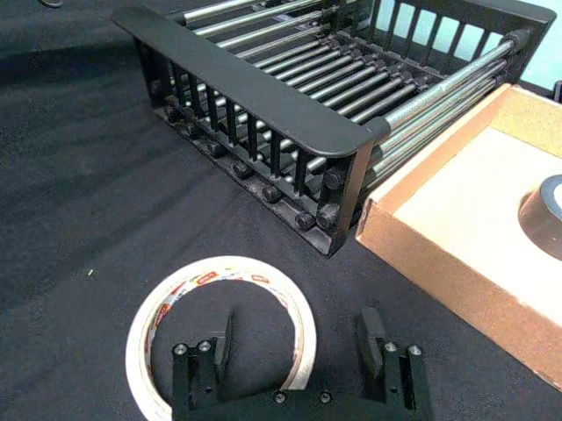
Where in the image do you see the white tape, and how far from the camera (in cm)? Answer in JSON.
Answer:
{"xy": [210, 269], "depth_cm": 19.6}

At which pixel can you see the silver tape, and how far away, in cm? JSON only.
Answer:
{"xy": [544, 210], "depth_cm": 21.2}

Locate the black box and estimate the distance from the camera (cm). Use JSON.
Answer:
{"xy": [255, 93], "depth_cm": 17.4}

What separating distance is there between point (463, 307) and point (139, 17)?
0.914 feet

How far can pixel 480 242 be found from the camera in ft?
0.73

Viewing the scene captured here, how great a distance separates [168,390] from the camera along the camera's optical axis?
16.1 cm

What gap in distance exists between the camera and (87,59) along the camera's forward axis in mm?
380

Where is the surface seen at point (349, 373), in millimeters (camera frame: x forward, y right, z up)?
(169, 33, -78)

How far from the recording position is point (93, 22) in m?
0.45

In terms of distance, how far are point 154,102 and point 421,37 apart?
33.8cm

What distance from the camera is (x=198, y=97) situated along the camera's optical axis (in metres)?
0.27

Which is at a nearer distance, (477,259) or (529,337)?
(529,337)

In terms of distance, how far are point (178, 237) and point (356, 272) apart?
0.11 m

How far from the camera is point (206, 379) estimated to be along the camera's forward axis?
0.469ft

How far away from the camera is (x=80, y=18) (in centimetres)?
45.5

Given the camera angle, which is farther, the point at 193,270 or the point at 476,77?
the point at 476,77

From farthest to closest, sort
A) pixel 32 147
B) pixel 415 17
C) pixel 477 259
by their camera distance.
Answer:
pixel 415 17
pixel 32 147
pixel 477 259

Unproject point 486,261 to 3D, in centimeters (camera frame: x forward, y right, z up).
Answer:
(21.4, 12.7, -2.9)

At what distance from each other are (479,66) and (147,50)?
0.25 meters

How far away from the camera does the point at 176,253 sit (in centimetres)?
21.3

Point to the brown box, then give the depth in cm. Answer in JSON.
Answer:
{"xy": [456, 201], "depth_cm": 24.9}
